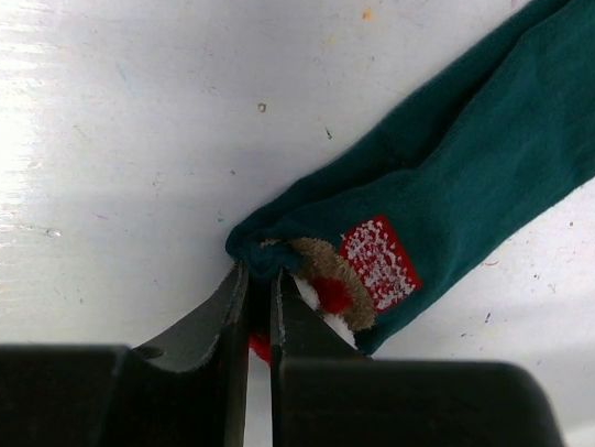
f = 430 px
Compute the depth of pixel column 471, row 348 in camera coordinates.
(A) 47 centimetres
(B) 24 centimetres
(B)
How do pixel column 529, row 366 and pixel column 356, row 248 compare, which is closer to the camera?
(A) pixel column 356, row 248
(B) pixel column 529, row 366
(A)
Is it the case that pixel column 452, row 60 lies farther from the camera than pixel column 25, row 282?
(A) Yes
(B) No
(A)
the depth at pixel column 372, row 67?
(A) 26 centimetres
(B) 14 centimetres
(B)
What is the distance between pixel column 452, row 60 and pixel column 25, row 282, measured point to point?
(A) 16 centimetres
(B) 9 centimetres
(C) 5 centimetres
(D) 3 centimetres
(A)
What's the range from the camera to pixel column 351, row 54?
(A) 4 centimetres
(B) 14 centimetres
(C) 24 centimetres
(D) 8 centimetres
(B)
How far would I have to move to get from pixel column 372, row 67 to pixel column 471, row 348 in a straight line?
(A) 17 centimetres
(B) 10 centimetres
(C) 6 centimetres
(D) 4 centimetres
(A)
